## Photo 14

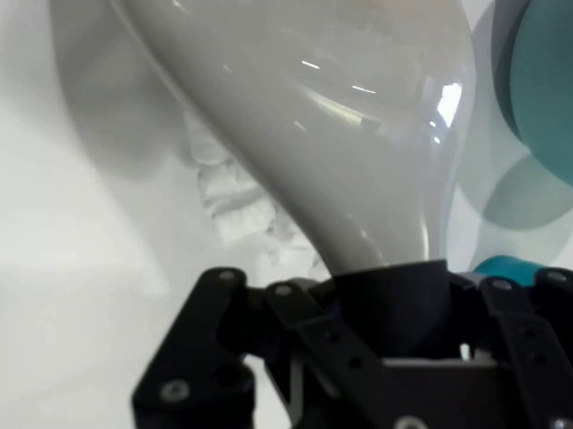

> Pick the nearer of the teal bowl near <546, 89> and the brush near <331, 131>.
brush
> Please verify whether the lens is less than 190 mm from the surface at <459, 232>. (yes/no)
no
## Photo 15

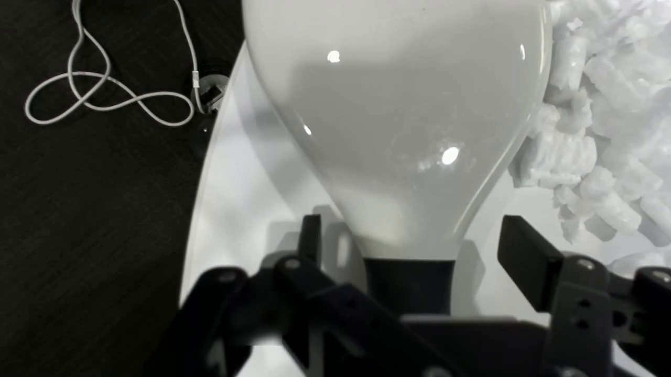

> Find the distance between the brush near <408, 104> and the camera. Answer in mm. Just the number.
135
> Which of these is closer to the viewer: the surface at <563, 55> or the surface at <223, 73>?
surface at <563, 55>
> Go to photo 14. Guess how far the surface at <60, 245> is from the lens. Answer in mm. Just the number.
197
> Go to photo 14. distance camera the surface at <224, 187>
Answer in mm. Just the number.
214
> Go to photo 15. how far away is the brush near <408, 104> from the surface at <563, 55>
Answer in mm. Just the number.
108
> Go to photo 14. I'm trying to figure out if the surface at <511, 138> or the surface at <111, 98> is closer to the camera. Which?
surface at <111, 98>
